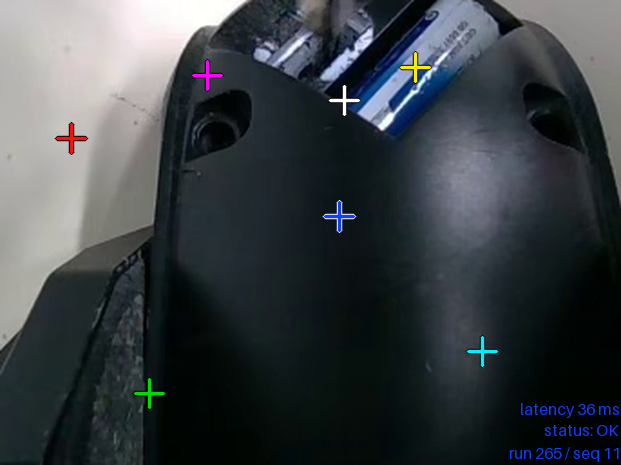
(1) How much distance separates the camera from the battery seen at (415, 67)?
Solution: 0.091 meters.
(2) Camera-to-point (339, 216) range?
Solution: 0.081 meters.
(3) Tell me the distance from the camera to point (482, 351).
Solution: 0.076 meters.
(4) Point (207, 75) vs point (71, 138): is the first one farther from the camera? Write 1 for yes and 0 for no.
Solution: 0
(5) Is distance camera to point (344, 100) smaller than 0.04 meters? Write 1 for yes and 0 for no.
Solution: 0
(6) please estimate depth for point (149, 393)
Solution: 0.077 meters.
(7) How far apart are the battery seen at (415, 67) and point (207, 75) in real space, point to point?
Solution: 0.027 meters.
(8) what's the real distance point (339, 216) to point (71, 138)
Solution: 0.053 meters.
